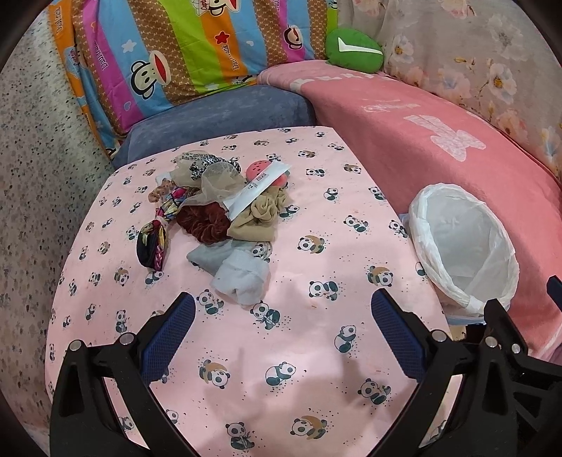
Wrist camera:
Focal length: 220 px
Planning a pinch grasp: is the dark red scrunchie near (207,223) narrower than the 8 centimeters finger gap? Yes
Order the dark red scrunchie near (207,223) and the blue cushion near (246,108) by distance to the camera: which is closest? the dark red scrunchie
